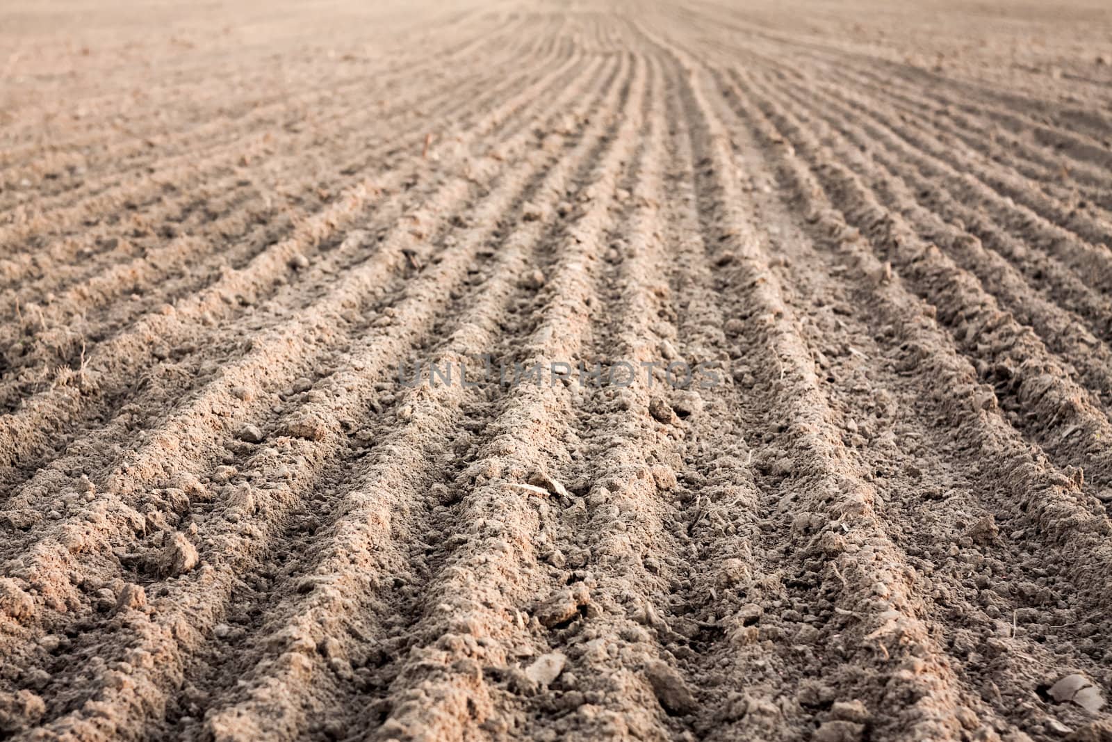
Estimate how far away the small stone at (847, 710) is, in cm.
186.8
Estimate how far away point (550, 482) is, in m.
2.592
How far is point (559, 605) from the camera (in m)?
2.131
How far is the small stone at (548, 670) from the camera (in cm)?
198.1
